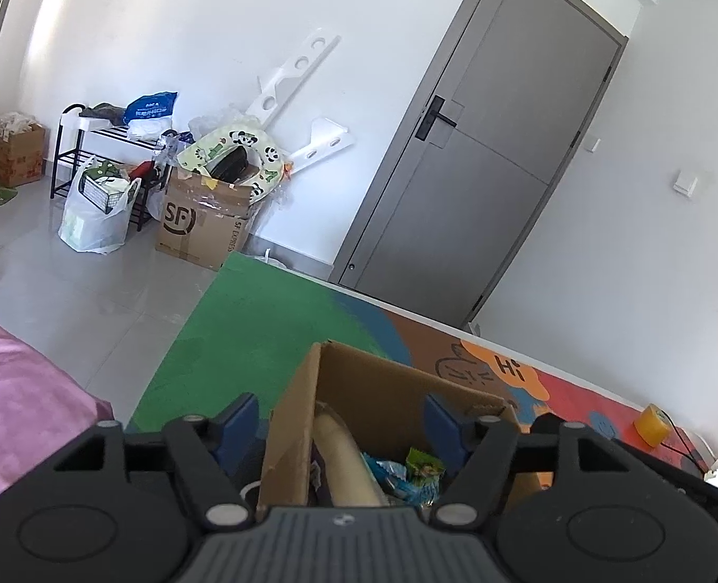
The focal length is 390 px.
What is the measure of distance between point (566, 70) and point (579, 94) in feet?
0.46

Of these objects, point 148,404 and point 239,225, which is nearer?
point 148,404

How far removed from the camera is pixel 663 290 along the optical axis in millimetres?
1015

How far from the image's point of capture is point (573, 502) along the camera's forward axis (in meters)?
0.06

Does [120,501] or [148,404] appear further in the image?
[148,404]

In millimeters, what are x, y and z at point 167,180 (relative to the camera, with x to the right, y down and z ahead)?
(-809, -483, 1478)

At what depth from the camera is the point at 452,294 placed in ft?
7.05

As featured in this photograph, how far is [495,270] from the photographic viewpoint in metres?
2.08

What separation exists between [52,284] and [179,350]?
1.31m

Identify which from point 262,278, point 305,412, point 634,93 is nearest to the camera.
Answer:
point 305,412

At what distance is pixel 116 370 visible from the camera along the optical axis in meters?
1.03

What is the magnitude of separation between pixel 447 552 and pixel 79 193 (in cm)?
178.3

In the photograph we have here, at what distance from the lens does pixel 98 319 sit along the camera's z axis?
1.14 m

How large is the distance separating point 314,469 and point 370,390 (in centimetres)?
6.6

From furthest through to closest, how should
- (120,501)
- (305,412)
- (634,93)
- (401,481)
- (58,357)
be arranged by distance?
(634,93) > (58,357) > (401,481) > (305,412) > (120,501)

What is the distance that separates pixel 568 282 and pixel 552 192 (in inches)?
22.54

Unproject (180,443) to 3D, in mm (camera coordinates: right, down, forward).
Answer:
(-41, 35, 79)

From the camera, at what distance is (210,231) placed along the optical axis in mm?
1570

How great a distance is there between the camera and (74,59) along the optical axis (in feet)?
4.53

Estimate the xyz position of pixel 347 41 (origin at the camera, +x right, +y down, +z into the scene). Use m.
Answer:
(-0.037, -1.114, 1.486)

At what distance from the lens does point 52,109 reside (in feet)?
4.91

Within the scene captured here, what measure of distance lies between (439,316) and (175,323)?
1447mm

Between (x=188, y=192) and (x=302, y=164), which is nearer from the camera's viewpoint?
(x=188, y=192)
